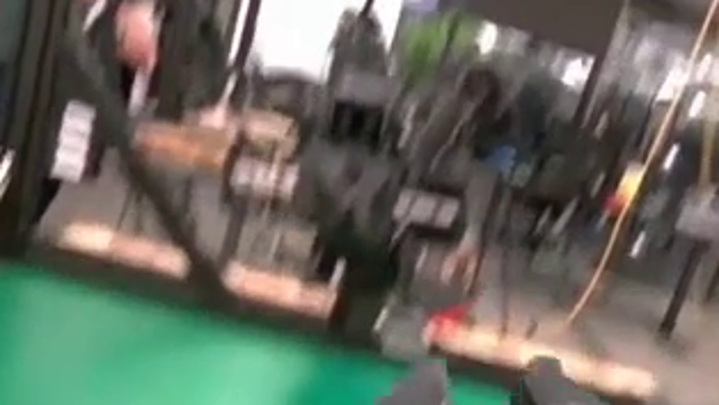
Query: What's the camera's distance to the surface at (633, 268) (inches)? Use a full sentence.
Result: The distance between the lens and the surface at (633, 268) is 163.6 inches.
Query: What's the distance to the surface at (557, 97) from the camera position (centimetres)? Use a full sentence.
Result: Measured from the camera, the surface at (557, 97) is 410.5 centimetres away.
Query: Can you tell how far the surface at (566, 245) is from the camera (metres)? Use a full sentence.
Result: The distance from the camera to the surface at (566, 245) is 3.946 metres.
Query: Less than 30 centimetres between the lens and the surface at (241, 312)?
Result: no
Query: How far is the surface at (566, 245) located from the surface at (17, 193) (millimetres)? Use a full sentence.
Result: The actual distance between the surface at (566, 245) and the surface at (17, 193) is close to 3526 millimetres.
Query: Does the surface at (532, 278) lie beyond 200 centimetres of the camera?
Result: yes
